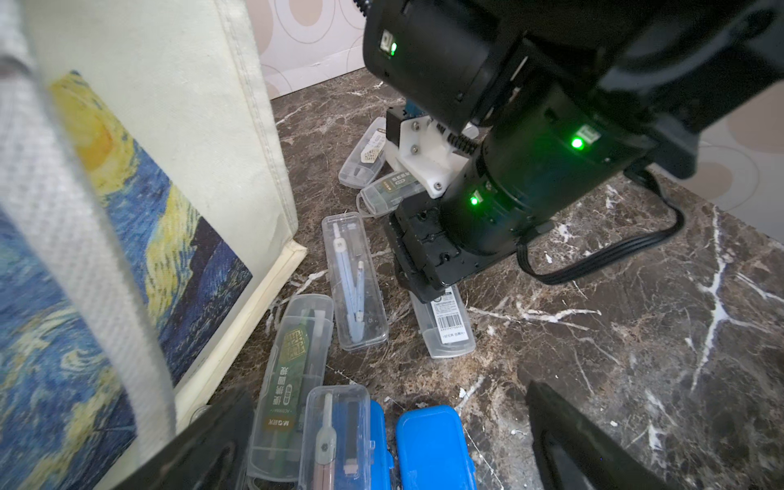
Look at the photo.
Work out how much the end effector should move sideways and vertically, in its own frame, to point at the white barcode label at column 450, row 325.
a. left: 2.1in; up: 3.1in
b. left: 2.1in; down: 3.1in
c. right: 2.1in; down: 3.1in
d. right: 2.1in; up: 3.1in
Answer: c.
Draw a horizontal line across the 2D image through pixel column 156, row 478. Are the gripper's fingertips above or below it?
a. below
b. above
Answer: b.
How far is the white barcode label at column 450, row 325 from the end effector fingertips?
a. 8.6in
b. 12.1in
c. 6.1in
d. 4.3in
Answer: c.
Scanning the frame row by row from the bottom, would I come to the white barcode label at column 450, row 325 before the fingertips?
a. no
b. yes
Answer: a.
